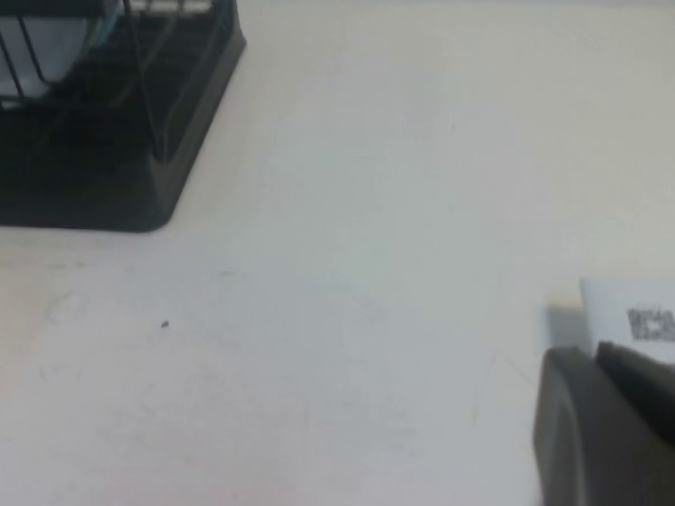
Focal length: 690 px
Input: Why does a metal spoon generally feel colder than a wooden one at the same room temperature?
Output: Metal conducts heat away from the hand more quickly than wood does.
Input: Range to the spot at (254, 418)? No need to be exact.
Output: 12 in or so.
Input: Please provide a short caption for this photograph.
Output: Dark rack on a white surface
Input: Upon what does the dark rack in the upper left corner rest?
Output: The white surface
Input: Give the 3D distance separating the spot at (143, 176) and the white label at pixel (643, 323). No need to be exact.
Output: roughly 11 in
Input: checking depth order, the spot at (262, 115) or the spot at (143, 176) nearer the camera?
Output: The spot at (143, 176) is closer to the camera.
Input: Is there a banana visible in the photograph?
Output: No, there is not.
